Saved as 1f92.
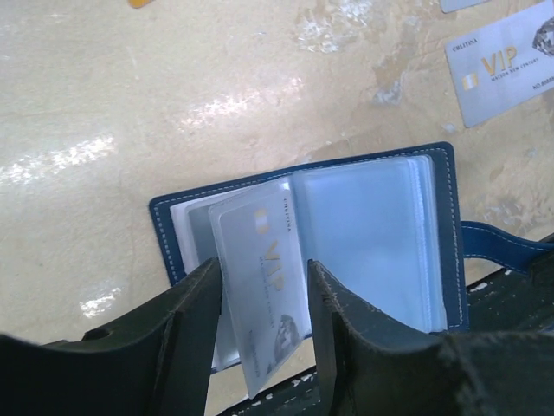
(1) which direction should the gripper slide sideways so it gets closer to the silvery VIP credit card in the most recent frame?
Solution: right
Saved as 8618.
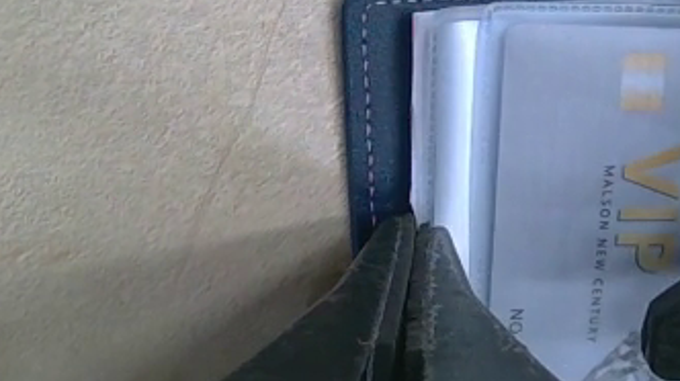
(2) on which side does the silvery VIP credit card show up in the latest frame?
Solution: right
